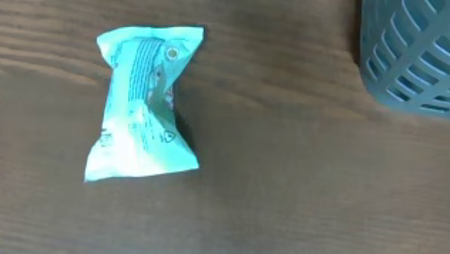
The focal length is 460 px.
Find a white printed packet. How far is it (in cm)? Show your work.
Position in the image: (140, 149)
Endpoints: (141, 175), (147, 27)
Span in pixels = √((147 − 141)² + (175 − 27)²) = 148 px
Real span ≈ 11.4 cm
Distance = focal length × real span ÷ span in pixels = 460 × 11.4 ÷ 148 = 35.4 cm
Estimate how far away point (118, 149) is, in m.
0.327
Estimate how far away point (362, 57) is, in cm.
37.6
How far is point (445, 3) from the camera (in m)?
0.221
